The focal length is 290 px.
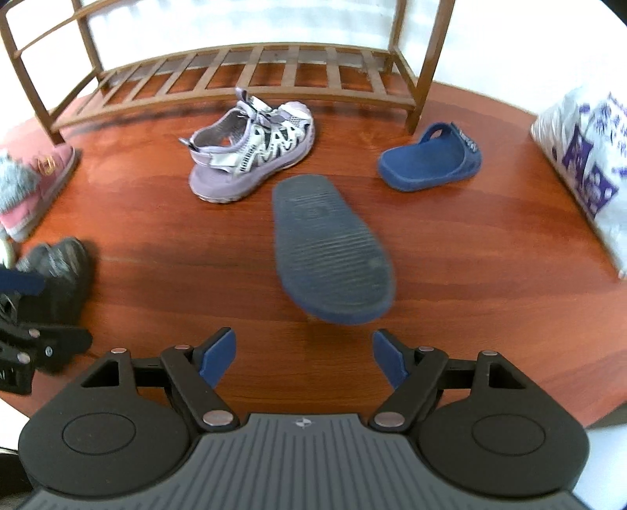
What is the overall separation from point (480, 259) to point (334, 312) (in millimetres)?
227

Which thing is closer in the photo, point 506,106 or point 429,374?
point 429,374

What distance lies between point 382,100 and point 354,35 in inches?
9.27

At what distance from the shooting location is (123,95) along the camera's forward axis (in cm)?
48.2

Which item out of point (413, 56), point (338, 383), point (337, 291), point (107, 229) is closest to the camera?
point (337, 291)

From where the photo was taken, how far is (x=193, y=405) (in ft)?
0.197

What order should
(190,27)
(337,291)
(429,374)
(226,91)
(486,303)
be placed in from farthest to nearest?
(190,27)
(226,91)
(486,303)
(337,291)
(429,374)

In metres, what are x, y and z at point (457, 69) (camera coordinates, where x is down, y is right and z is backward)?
(-0.431, 0.342, -0.479)

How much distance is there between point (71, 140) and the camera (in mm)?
417

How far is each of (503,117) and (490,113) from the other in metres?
0.042

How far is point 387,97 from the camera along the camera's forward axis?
371 millimetres

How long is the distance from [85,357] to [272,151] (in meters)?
0.325

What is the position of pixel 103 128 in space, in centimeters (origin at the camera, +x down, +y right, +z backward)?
(-25.9, -38.8, -42.3)

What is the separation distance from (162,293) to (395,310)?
242 mm

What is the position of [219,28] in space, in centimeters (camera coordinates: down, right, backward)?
(-47.7, -17.3, -43.4)

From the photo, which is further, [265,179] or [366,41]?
[366,41]

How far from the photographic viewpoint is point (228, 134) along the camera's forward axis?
1.043ft

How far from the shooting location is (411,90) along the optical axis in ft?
1.229

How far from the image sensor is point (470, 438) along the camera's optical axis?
0.149 ft

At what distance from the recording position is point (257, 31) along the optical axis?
1.473 feet

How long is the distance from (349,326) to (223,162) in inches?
8.52

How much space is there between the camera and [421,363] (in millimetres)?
82

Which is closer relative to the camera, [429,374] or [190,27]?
[429,374]
